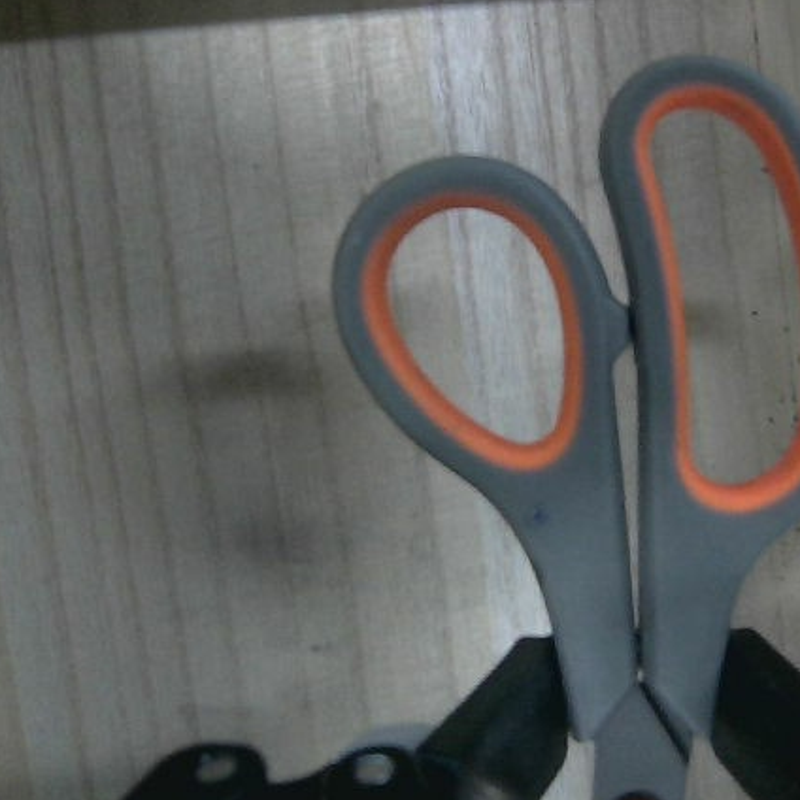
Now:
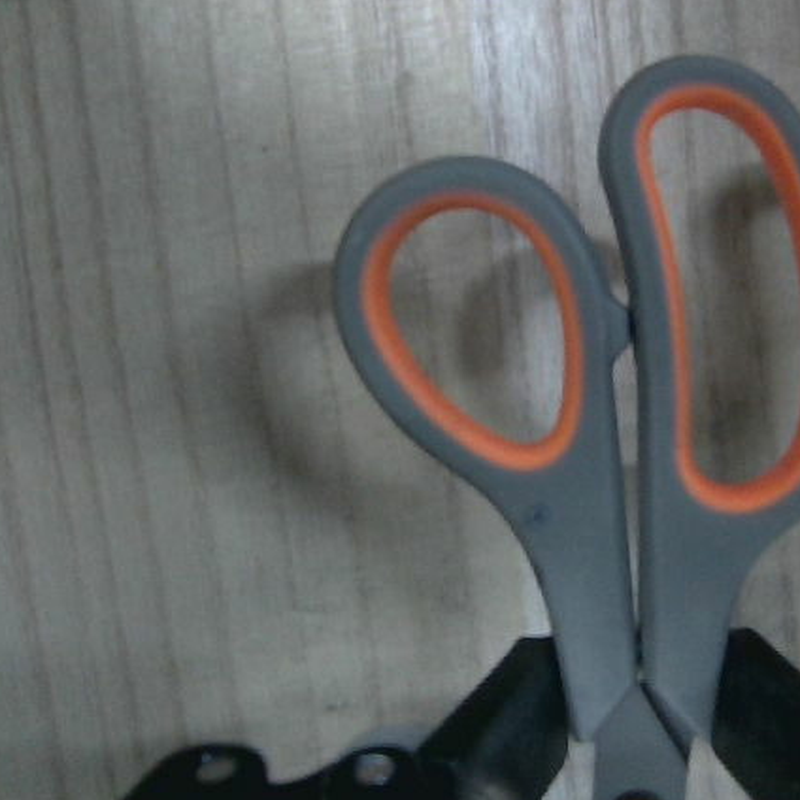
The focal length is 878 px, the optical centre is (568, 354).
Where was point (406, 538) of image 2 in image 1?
[380, 497]
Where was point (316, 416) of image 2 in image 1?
[301, 392]
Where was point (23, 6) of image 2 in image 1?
[52, 50]
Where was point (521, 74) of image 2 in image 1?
[472, 102]
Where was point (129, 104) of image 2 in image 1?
[141, 131]
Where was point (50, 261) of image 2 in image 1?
[73, 263]
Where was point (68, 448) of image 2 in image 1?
[88, 423]
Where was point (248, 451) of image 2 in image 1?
[243, 424]
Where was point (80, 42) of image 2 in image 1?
[100, 79]
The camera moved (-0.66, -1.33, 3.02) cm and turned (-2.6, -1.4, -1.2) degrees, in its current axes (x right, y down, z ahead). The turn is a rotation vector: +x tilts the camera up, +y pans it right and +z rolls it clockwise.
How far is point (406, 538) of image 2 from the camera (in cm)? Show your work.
Match in image 1: (380, 497)
Lens distortion: small
Corrected for the turn = (380, 497) rotated by (2.6, 1.4, 1.2) degrees = (401, 452)
Parallax in y = 452 − 538 = -86 px
Pixels from centre = 452 − 354 = 98 px
Depth = (focal length × move down − pixels from centre × move ahead) / parallax = (878 × (-1.33) − 98 × 3.02) / (-86) = (-1167.74 − 295.96) / (-86) = -1463.7 / (-86) = 17.0 cm
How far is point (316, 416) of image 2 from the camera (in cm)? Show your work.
Match in image 1: (301, 392)
Lens distortion: small
Corrected for the turn = (301, 392) rotated by (2.6, 1.4, 1.2) degrees = (324, 347)
Parallax in y = 347 − 416 = -69 px
Pixels from centre = 347 − 354 = -7 px
Depth = (focal length × move down − pixels from centre × move ahead) / parallax = (878 × (-1.33) − (-7) × 3.02) / (-69) = (-1167.74 − (-21.14)) / (-69) = -1146.6 / (-69) = 16.6 cm
